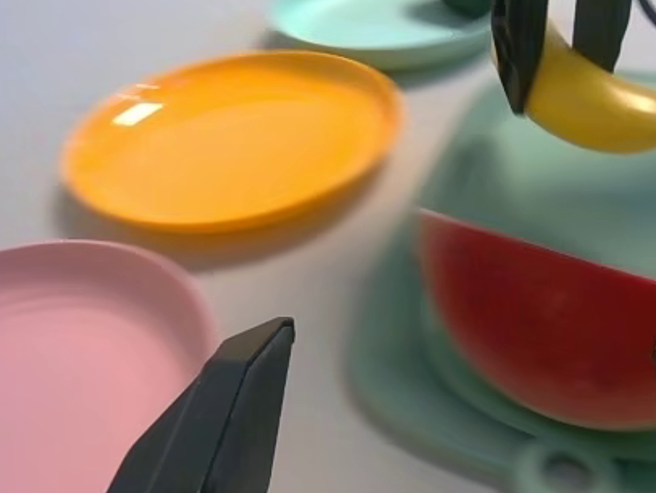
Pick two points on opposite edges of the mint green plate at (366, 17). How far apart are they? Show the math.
Actual span: about 14.5 cm
Endpoints: (274, 28), (448, 9)
Apparent span = sqrt((448 - 274)^2 + (28 - 9)^2) = 175 px
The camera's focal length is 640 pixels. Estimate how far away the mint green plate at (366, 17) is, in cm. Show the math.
Depth = focal length * actual span / apparent span = 640 * 14.5 / 175 = 53.0 cm
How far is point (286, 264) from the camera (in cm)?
32.8
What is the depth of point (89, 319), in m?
0.303
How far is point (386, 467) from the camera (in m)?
0.237
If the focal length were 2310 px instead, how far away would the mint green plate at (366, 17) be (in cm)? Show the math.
Depth = focal length * actual span / apparent span = 2310 * 14.5 / 175 = 191.4 cm
